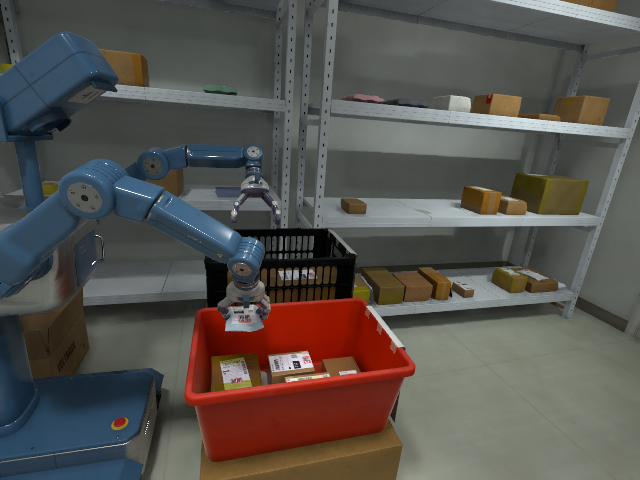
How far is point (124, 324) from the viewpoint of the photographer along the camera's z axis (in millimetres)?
2063

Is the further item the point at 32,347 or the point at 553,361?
the point at 553,361

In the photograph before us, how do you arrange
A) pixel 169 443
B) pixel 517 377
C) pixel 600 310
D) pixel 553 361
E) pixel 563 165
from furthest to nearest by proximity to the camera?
pixel 563 165 → pixel 600 310 → pixel 553 361 → pixel 517 377 → pixel 169 443

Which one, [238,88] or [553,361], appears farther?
[238,88]

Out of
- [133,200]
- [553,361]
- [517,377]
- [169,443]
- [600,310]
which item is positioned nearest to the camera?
[133,200]

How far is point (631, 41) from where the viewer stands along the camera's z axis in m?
2.325

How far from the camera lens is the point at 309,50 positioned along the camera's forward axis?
6.241 feet

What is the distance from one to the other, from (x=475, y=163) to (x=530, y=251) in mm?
861

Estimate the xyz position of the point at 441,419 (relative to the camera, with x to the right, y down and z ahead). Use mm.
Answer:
(549, 812, 1542)

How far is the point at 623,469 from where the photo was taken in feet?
4.481

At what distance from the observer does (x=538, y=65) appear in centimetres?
279.1

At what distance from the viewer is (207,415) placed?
771 millimetres

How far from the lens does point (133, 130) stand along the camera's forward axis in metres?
2.195

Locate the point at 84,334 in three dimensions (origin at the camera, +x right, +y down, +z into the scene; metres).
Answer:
(-1.220, 0.490, 1.766)

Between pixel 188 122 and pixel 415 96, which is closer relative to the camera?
pixel 188 122

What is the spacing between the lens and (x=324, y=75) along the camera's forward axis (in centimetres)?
153.2

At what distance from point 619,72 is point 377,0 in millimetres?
1888

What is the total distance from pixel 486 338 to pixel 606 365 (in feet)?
2.147

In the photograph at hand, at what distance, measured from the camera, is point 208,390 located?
1011mm

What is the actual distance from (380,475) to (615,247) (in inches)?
99.44

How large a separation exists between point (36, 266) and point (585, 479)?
1.928m

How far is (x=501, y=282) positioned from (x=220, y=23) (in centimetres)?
253.9

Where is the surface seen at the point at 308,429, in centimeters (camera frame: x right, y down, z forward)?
(-3.0, 48.7, 87.7)
